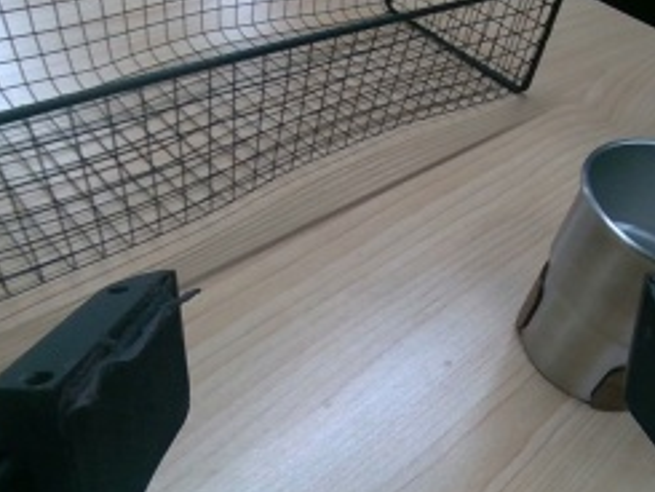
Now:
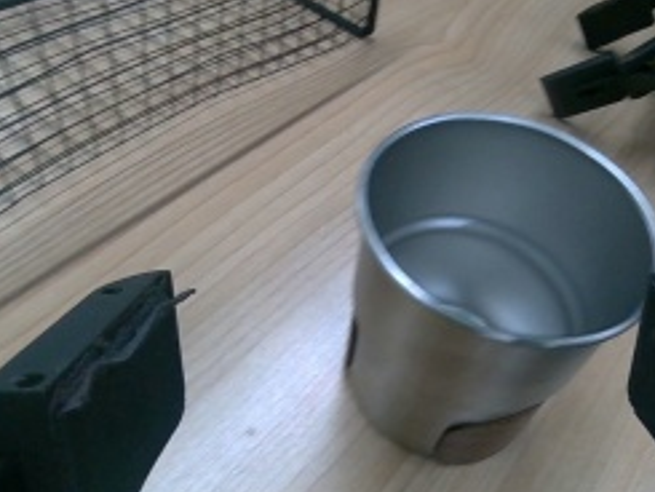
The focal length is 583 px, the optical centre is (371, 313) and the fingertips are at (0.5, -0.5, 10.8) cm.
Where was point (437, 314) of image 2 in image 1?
[643, 256]
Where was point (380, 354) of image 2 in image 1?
[570, 303]
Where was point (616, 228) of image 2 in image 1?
out of view
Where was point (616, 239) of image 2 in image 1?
out of view
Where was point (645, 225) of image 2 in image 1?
out of view
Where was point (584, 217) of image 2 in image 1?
out of view
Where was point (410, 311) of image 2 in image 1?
[617, 256]
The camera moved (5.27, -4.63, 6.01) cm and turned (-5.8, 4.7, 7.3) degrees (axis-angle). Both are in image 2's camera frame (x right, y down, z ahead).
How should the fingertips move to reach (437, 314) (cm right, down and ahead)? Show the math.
Match in image 1: (643, 256)
Lens distortion: small
Corrected for the turn = (643, 256) rotated by (5.8, -4.7, -7.3) degrees = (578, 168)
Parallax in y = 168 - 314 = -146 px
Pixels from centre = 168 - 313 = -145 px
Depth = (focal length * move down - pixels from centre * move ahead) / parallax = (583 * (-4.63) - (-145) * 6.01) / (-146) = (-2699.29 - (-871.45)) / (-146) = -1827.84 / (-146) = 12.5 cm
Right of the camera = (x - centre x) * depth / focal length = (437 - 371) * 12.5 / 583 = 1.4 cm
Down from the camera = (y - centre y) * depth / focal length = (314 - 313) * 12.5 / 583 = 0.0 cm
Offset = (right, down, depth) - fingertips = (1.4, 0.0, 12.5) - (0.5, -0.5, 10.8) = (0.9, 0.5, 1.7) cm
Between the fingers? no
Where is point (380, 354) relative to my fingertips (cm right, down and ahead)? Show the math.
Match in image 1: (570, 303)
Lens distortion: small
Corrected for the turn = (570, 303) rotated by (5.8, -4.7, -7.3) degrees = (513, 223)
Parallax in x = 513 - 380 = 133 px
Pixels from centre = 513 - 371 = 142 px
Depth = (focal length * move right - pixels from centre * move ahead) / parallax = (583 * 5.27 - 142 * 6.01) / 133 = (3072.41 - 853.42) / 133 = 2218.99 / 133 = 16.7 cm
Right of the camera = (x - centre x) * depth / focal length = (380 - 371) * 16.7 / 583 = 0.3 cm
Down from the camera = (y - centre y) * depth / focal length = (354 - 313) * 16.7 / 583 = 1.2 cm
Offset = (right, down, depth) - fingertips = (0.3, 1.2, 16.7) - (0.5, -0.5, 10.8) = (-0.2, 1.7, 5.9) cm
Between the fingers? no
